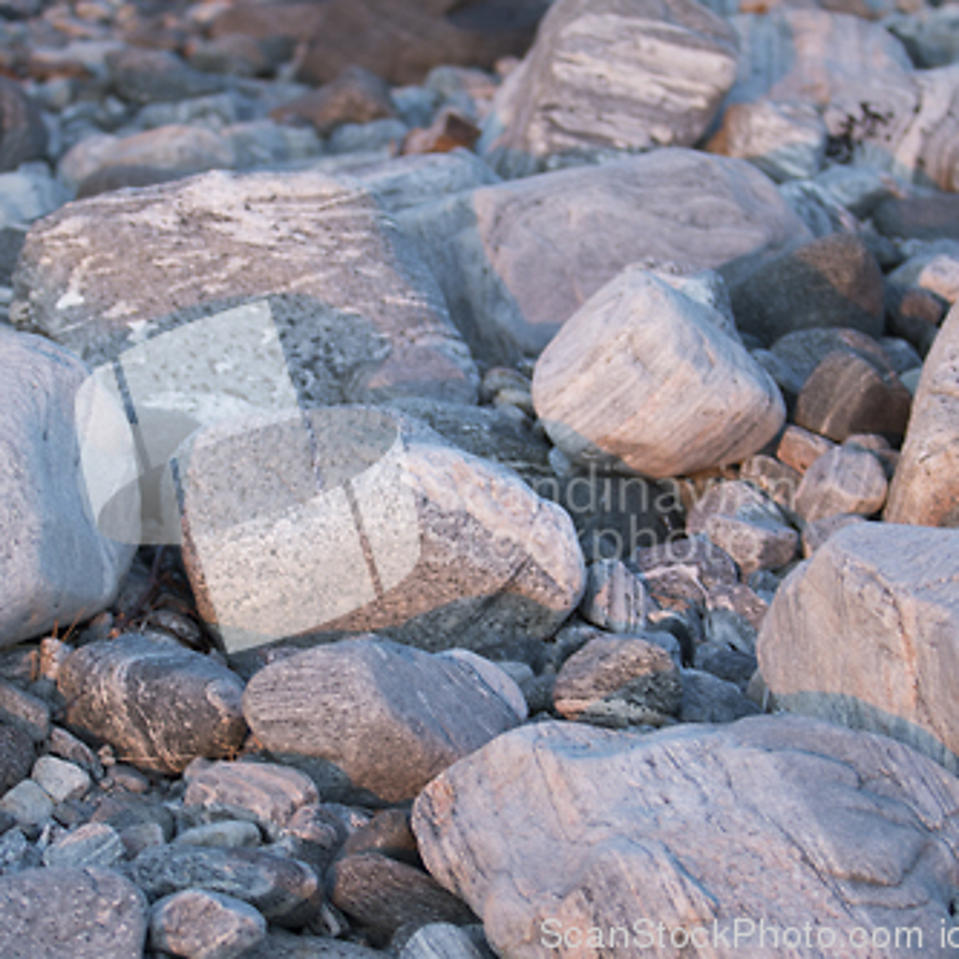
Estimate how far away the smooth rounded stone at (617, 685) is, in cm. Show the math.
Edge pixels: (554, 682), (682, 682)
Real size ≈ 32.0 cm
Size in the image = 682 − 554 = 128 px
Focal length ≈ 1180 px
Distance from the camera = focal length × real size / size in the image = 1180 × 32.0 / 128 = 295.0 cm
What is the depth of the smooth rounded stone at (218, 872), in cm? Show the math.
Edge pixels: (135, 858), (322, 901)
Real size ≈ 36.4 cm
Size in the image = √((322 − 135)² + (901 − 858)²) = 192 px
Distance from the camera = focal length × real size / size in the image = 1180 × 36.4 / 192 = 223.7 cm
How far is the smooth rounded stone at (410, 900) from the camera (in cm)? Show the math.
Edge pixels: (336, 861), (470, 923)
Real size ≈ 28.4 cm
Size in the image = √((470 − 336)² + (923 − 861)²) = 148 px
Distance from the camera = focal length × real size / size in the image = 1180 × 28.4 / 148 = 226.4 cm
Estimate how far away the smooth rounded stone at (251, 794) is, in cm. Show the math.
Edge pixels: (187, 769), (314, 804)
Real size ≈ 29.0 cm
Size in the image = √((314 − 187)² + (804 − 769)²) = 132 px
Distance from the camera = focal length × real size / size in the image = 1180 × 29.0 / 132 = 259.2 cm
